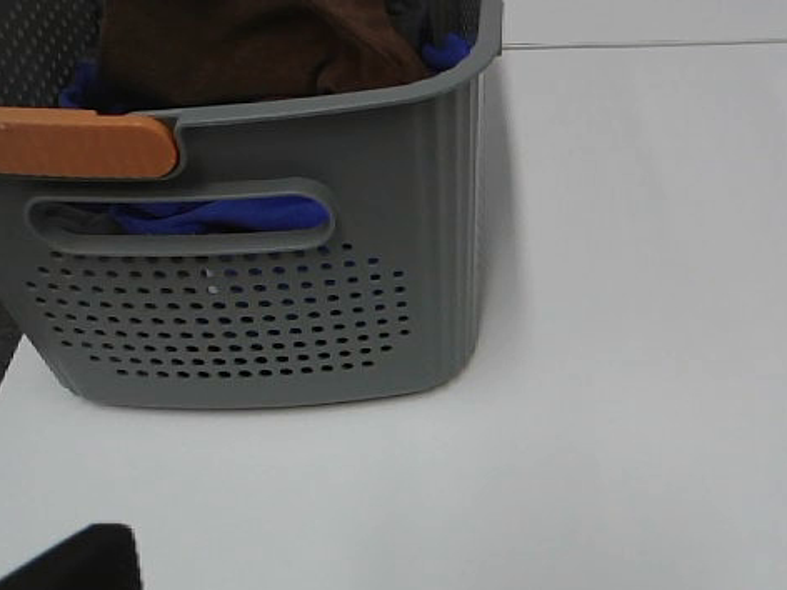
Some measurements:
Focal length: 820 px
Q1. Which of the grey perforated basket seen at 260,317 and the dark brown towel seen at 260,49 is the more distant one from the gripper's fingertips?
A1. The dark brown towel.

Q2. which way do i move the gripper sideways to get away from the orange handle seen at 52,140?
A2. Right.

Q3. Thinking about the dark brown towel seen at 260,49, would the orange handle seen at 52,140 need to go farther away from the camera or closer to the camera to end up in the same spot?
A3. Farther.

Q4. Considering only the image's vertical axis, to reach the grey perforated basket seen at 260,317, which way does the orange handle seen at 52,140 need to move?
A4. Down.

